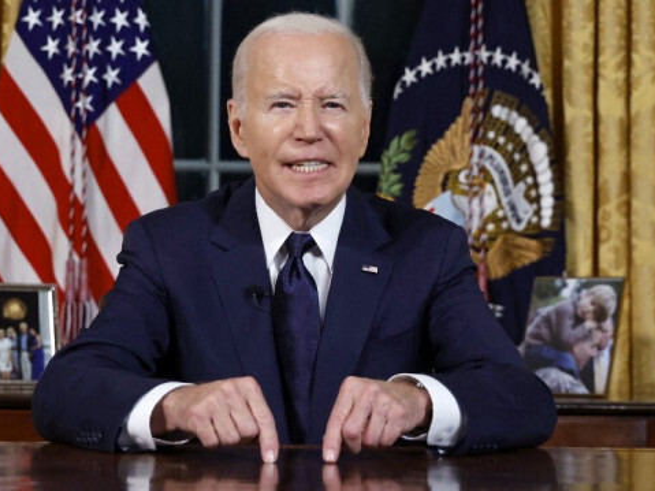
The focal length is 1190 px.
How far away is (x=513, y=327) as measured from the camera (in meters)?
3.95

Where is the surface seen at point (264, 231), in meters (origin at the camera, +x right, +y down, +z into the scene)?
(-0.12, -0.03, 2.29)

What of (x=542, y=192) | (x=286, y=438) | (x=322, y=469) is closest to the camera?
(x=322, y=469)

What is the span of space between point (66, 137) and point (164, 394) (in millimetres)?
2464

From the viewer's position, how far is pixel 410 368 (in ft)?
7.32

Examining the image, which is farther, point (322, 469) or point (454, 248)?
point (454, 248)

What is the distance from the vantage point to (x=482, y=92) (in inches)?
160

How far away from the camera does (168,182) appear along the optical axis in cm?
409

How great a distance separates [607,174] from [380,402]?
8.45 ft

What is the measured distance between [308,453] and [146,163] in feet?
8.51

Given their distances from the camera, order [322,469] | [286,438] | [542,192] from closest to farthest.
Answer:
[322,469] → [286,438] → [542,192]

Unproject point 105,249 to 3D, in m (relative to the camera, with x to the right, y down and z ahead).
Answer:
(-0.76, 0.01, 4.08)

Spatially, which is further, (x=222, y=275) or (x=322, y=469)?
(x=222, y=275)

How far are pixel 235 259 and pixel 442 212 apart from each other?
190 centimetres

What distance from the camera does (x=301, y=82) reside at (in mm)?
2222

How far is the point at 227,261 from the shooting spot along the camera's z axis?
2213 mm

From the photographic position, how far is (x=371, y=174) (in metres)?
4.49

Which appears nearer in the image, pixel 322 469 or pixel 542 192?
pixel 322 469

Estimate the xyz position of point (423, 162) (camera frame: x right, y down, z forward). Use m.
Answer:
(0.32, -0.28, 4.05)

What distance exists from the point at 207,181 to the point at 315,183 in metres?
2.32

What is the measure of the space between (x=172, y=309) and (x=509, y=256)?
6.55 ft

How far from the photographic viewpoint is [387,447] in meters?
1.76

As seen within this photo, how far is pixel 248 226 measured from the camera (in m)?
2.28
